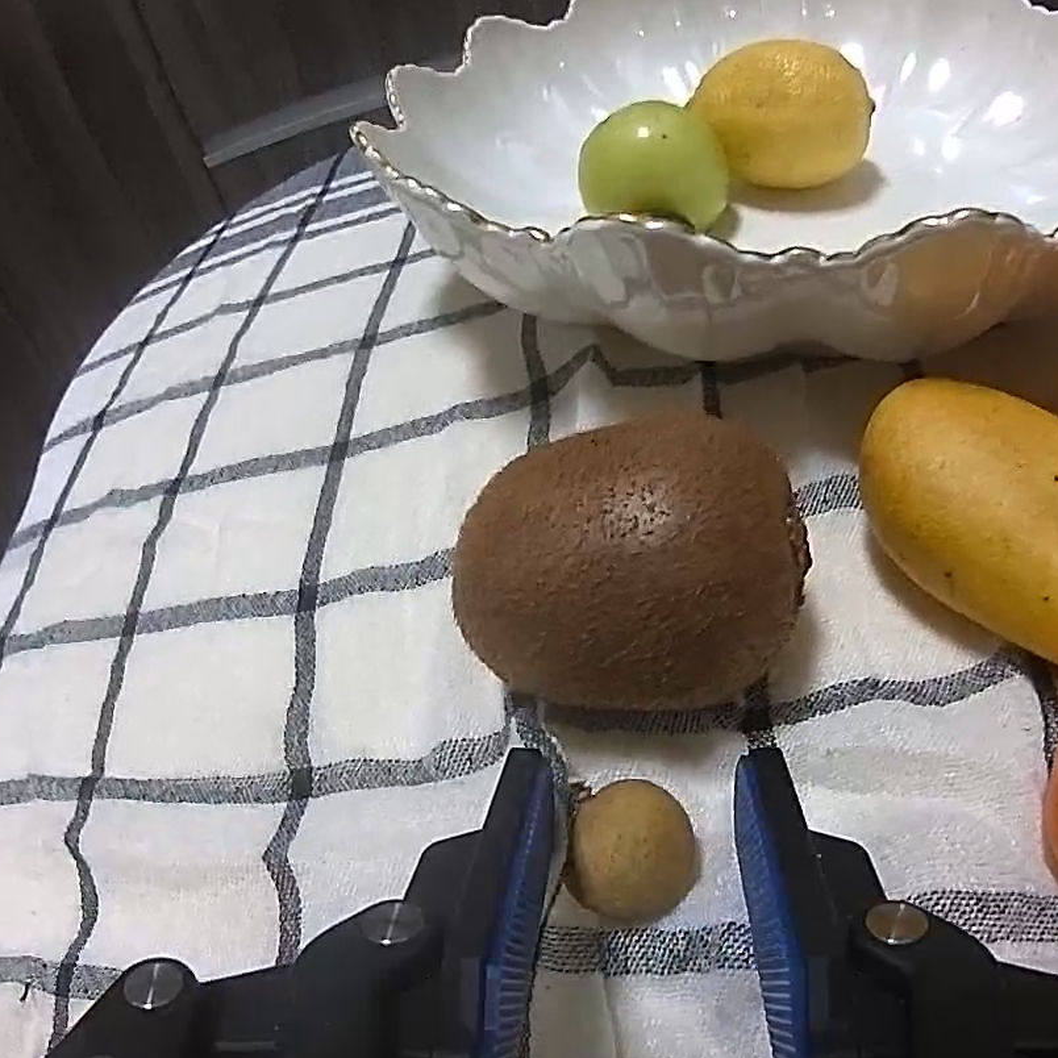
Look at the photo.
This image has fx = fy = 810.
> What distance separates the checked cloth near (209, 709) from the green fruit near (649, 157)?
19.7 centimetres
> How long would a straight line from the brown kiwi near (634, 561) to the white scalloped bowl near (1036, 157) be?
25.2 centimetres
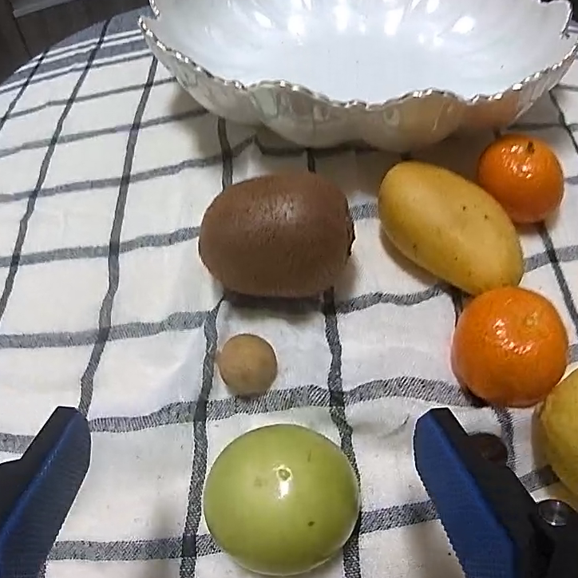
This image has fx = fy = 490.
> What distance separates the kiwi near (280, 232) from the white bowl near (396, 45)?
24.2 centimetres
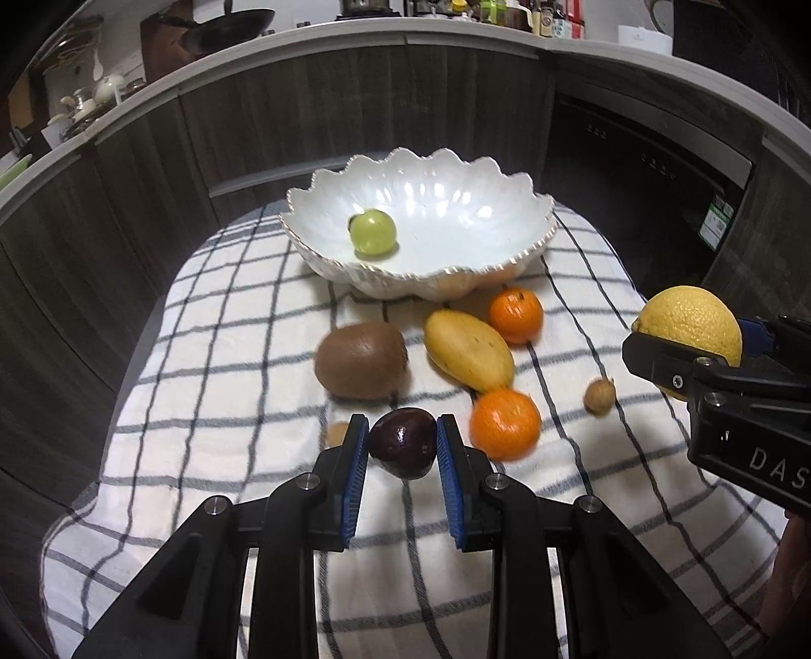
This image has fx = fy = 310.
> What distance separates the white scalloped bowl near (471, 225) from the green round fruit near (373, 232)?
13.6 centimetres
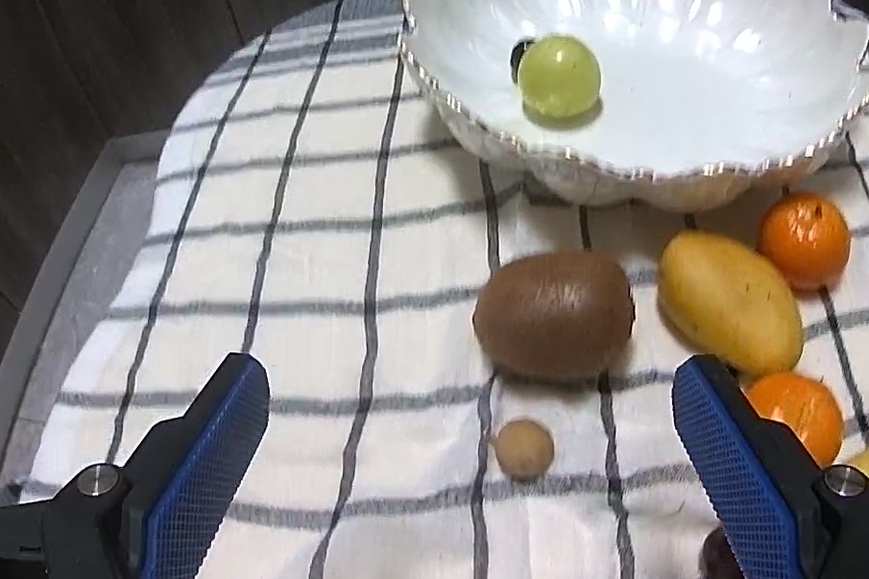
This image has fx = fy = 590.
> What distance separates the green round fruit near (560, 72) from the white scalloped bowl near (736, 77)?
13.7 centimetres
